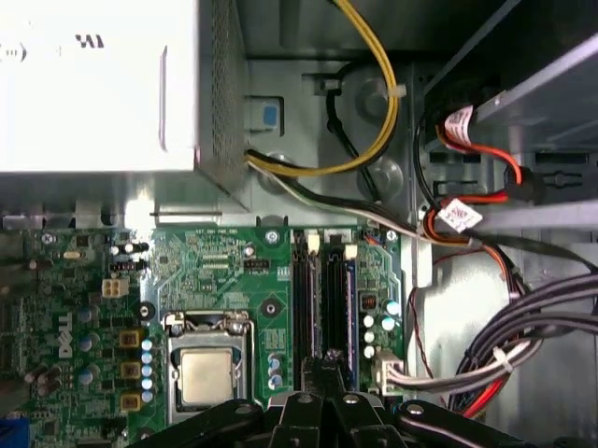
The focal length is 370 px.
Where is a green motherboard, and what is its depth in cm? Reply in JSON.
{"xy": [117, 316], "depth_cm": 21.8}
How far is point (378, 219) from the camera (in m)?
0.219
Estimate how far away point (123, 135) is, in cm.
8.2
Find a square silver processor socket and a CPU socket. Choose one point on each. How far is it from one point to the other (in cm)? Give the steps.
Square silver processor socket: pixel (206, 380), depth ≈ 21.4 cm
CPU socket: pixel (210, 357), depth ≈ 21.5 cm
Difference across the image ≈ 1.4 cm
Depth difference = 21.5 - 21.4 = 0.1 cm
Straight-line distance = sqrt(difference across the image^2 + depth difference^2) = sqrt(1.4^2 + 0.1^2) = 1.4 cm
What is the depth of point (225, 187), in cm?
12.6
